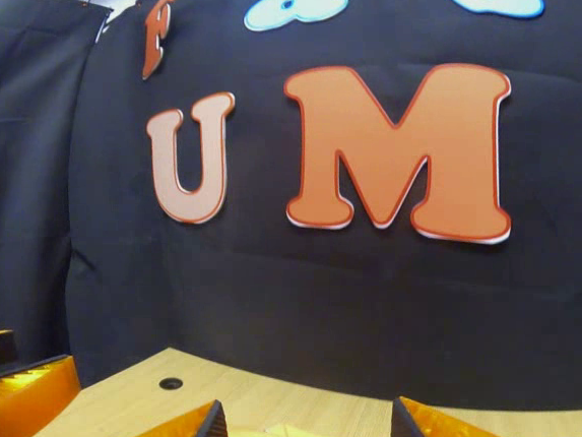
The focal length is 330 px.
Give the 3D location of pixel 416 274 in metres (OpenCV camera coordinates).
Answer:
(0.194, 0.093, 0.467)

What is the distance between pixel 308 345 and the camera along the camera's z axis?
22.90 inches

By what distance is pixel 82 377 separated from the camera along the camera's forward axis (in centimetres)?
77.9

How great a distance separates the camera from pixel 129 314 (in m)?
0.756

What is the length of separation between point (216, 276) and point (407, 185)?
0.428 m

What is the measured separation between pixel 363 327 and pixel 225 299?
0.968 feet

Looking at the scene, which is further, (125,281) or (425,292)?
(125,281)

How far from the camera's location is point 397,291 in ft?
1.596

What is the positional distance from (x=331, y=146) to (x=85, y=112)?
0.671 m

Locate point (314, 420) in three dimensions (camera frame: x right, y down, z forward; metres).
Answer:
(0.040, 0.396, 0.466)

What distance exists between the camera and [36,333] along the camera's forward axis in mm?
676

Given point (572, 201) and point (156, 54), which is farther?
point (156, 54)

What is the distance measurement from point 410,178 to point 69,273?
0.869m

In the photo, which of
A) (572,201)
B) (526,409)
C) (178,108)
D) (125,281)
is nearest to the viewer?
(572,201)

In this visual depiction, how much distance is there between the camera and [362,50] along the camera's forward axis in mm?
465

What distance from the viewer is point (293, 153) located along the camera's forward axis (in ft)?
1.757

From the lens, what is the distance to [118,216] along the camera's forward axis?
0.729 metres

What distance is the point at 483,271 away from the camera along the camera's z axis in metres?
0.417

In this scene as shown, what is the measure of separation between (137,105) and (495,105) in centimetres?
75.0

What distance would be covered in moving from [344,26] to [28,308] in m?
1.065

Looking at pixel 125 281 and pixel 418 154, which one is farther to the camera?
pixel 125 281

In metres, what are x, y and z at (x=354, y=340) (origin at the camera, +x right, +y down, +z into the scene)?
(0.116, 0.246, 0.536)

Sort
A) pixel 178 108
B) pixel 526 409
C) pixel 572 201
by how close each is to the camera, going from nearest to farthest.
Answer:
1. pixel 572 201
2. pixel 526 409
3. pixel 178 108
